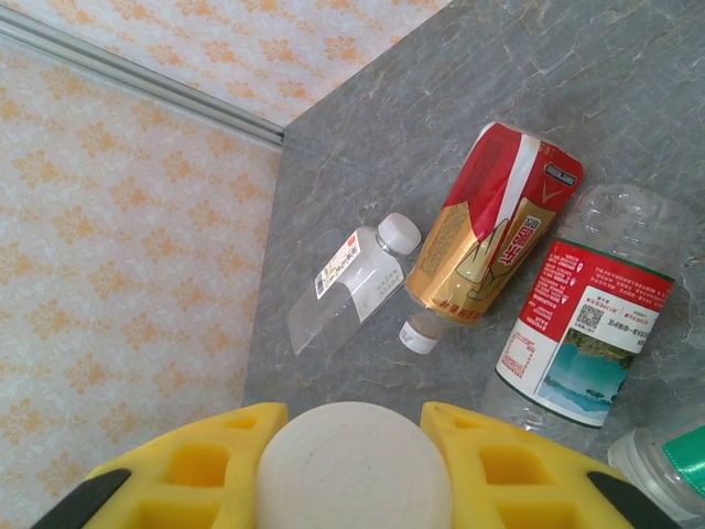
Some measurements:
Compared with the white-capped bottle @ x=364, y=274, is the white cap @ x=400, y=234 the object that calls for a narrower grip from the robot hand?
yes
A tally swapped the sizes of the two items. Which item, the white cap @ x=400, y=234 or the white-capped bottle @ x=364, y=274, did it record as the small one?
the white-capped bottle
